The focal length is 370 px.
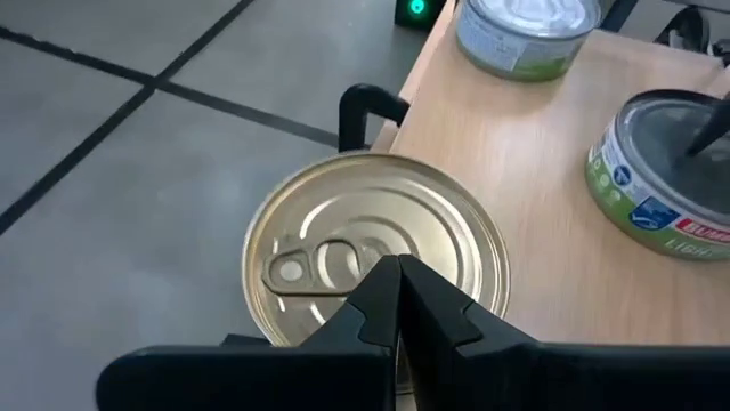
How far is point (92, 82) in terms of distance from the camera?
1.556 meters

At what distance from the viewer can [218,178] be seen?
4.285ft

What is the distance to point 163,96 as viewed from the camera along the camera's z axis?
1527mm

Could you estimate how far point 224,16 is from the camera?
185.6 centimetres

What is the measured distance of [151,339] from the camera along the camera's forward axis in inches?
39.56

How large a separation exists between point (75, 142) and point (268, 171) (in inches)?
29.61

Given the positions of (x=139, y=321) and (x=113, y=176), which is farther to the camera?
(x=113, y=176)

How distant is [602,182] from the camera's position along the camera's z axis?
0.573 ft

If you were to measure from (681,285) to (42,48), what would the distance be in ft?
7.701

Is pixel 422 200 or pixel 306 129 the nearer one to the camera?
pixel 422 200

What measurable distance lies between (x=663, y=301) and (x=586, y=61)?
0.168m

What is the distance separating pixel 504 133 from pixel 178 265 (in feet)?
3.767

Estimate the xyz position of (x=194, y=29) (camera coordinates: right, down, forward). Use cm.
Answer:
(-85.3, -88.7, 179.8)

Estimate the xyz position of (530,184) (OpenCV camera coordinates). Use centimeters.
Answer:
(8.2, -1.3, 18.5)

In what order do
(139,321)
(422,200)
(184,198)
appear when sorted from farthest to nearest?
1. (184,198)
2. (139,321)
3. (422,200)

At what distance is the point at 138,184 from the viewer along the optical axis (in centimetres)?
128.2

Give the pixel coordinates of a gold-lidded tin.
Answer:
(372, 258)

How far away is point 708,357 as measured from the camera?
0.035 metres
